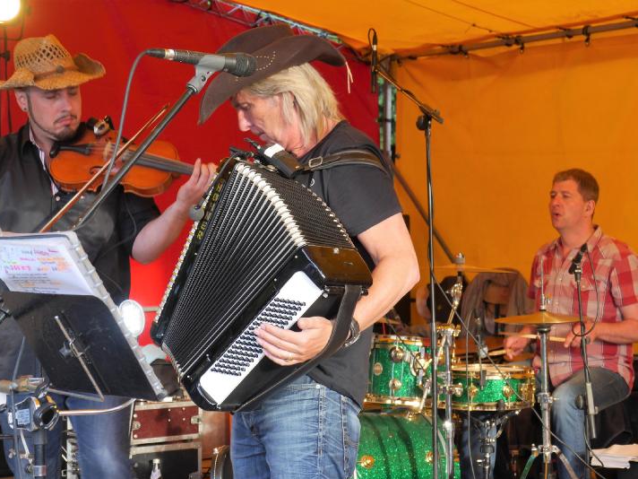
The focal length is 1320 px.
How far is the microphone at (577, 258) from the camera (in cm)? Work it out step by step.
Opposite edges: (584, 244), (573, 274)
Real span across the line of sight ≈ 11.8 cm
Span in the image = √((584 − 573)² + (274 − 244)²) = 32 px
Depth = focal length × real span / span in the image = 1320 × 11.8 / 32 = 486.8 cm
